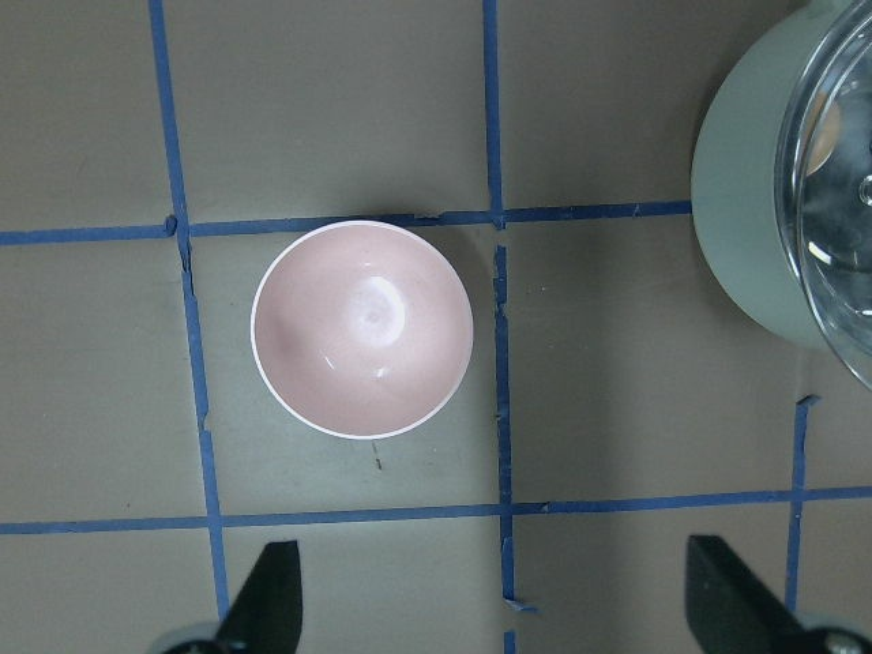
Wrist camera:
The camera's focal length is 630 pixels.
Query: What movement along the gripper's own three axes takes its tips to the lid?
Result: right: 250 mm, up: 116 mm, forward: 290 mm
